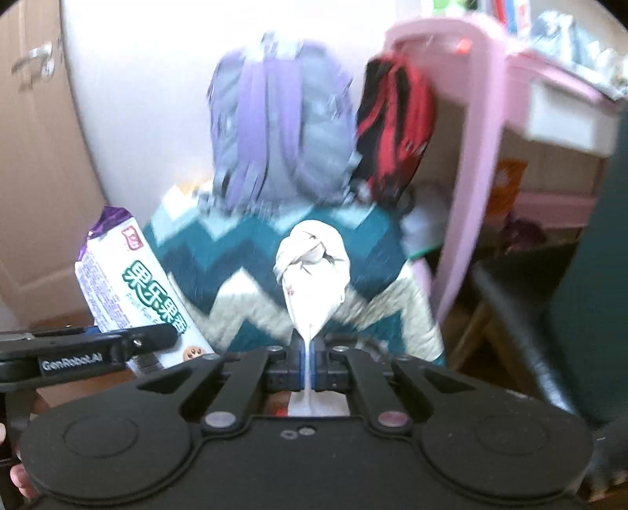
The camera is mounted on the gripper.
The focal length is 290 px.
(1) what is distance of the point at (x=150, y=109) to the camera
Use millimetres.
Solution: roughly 678 mm
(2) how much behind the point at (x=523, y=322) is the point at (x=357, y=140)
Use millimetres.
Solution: roughly 348 mm
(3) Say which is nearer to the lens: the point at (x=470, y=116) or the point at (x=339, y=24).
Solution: the point at (x=470, y=116)
